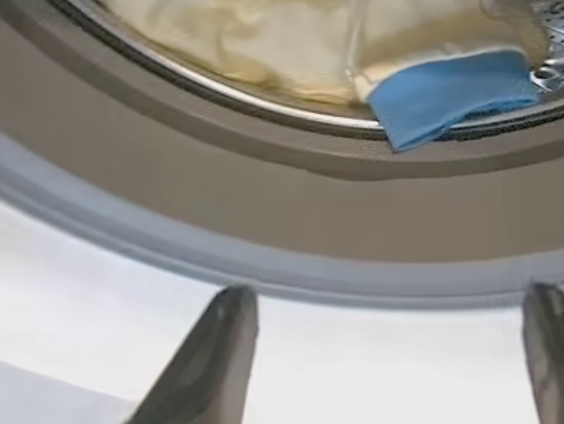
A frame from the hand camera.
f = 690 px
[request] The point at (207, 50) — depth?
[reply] 0.291 m
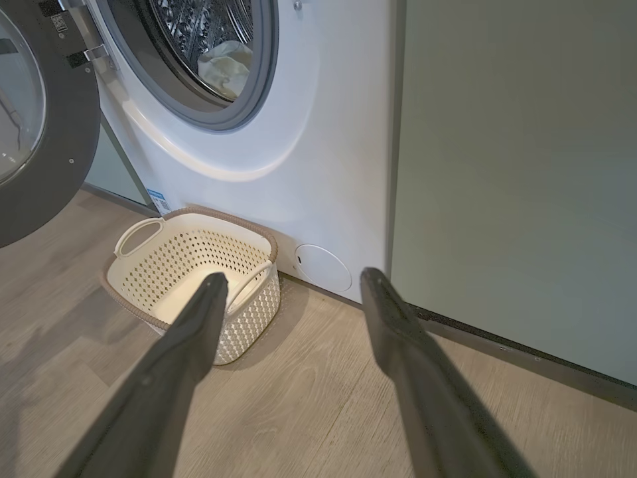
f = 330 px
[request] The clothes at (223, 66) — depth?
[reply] 0.546 m
